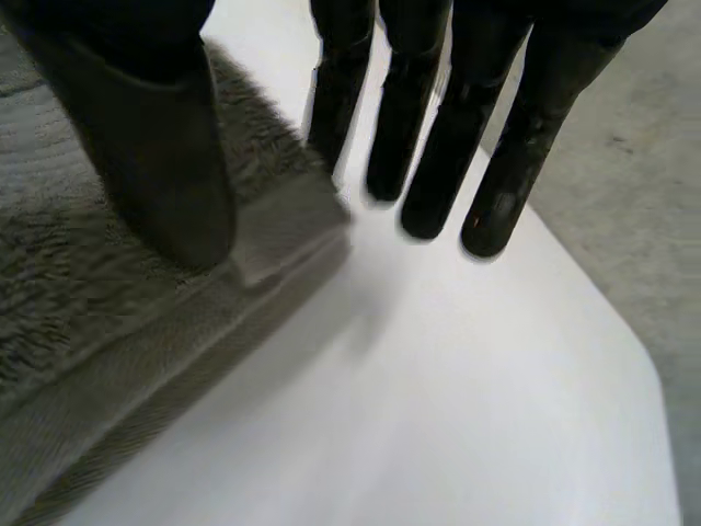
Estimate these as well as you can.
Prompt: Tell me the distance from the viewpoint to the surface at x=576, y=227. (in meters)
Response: Roughly 0.489 meters.

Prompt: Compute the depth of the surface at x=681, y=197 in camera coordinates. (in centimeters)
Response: Roughly 43.0 centimeters.

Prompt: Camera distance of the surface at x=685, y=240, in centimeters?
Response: Roughly 44.3 centimeters.

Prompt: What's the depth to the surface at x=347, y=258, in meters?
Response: Roughly 0.236 meters.

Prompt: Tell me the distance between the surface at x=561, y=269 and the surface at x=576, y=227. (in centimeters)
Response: Roughly 7.0 centimeters.

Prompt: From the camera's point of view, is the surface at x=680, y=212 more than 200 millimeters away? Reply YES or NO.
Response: YES.

